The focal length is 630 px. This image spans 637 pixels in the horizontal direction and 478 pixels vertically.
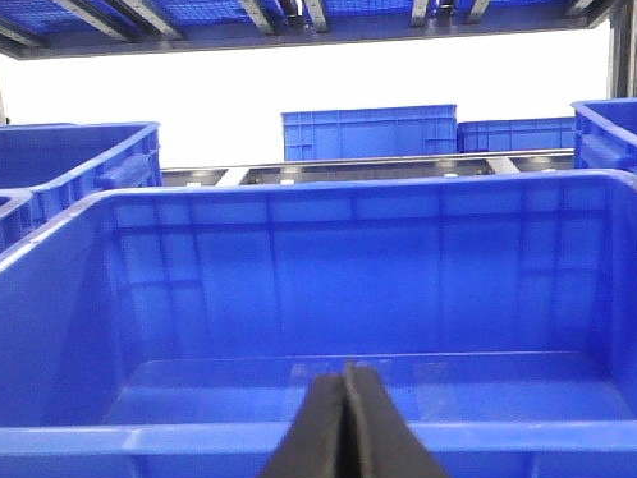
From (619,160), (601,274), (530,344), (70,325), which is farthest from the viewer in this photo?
(619,160)

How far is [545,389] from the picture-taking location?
493 mm

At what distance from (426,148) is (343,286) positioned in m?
1.065

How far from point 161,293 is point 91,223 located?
88 millimetres

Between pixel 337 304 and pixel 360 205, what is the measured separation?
3.60 inches

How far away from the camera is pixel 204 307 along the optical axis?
547 millimetres

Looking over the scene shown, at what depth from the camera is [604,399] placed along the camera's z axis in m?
0.474

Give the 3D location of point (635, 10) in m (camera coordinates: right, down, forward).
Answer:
(0.905, -0.652, 1.806)

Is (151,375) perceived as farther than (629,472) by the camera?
Yes

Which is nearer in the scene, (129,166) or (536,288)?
(536,288)

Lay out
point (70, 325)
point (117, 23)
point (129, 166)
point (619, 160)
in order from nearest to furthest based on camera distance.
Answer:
point (70, 325)
point (619, 160)
point (129, 166)
point (117, 23)

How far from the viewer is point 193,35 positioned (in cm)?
213.6

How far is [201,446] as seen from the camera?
21.8 centimetres

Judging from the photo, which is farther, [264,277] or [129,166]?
[129,166]

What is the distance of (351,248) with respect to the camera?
517 millimetres

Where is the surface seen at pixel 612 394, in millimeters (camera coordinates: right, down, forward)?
(224, 119, 479)

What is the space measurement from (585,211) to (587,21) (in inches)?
69.92

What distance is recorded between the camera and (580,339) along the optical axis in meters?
0.531

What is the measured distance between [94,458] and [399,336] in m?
0.353

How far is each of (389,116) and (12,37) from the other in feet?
4.275

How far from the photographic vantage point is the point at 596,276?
507 mm

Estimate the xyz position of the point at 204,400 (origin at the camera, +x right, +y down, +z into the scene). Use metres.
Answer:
(-0.093, 0.131, 0.513)

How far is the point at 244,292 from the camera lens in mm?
538
